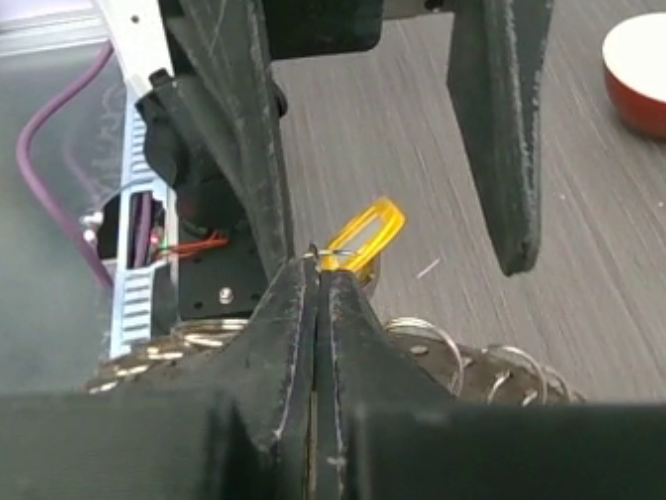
Need depth of the spot at pixel (135, 318) from the camera. (in cm) Digits only. Answer: 55.1
Which is nearest the camera out of the spot at pixel (375, 26) and the spot at pixel (181, 201)? Answer: spot at pixel (375, 26)
Judge whether the spot at pixel (339, 125) lies more than 51 cm away from the camera. Answer: yes
Please report the distance between the lens and the spot at pixel (292, 124). (in cm) Digits only. Answer: 66.8
How far back from the lens is the spot at pixel (550, 306)? (in cm) Digits only. Answer: 53.5
